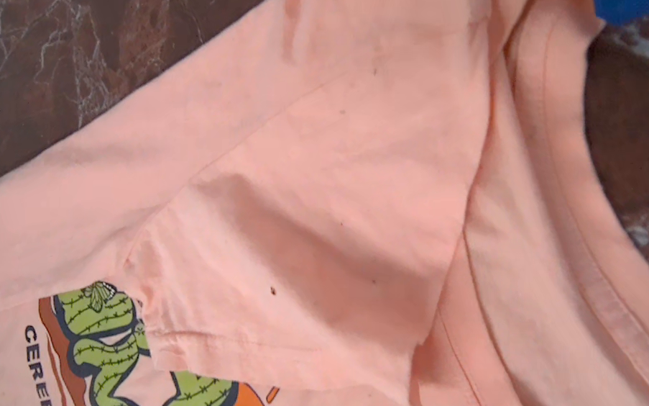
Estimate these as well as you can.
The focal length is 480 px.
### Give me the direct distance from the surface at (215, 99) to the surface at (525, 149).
Approx. 6.5 inches.

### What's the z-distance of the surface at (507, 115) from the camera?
Approx. 7.5 inches.

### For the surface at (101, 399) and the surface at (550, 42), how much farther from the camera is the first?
Approx. 6.0 inches.

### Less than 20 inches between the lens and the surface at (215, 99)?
Yes.

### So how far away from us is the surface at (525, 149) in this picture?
Approx. 7.5 inches.

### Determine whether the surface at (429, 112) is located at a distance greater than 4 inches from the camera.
Yes.

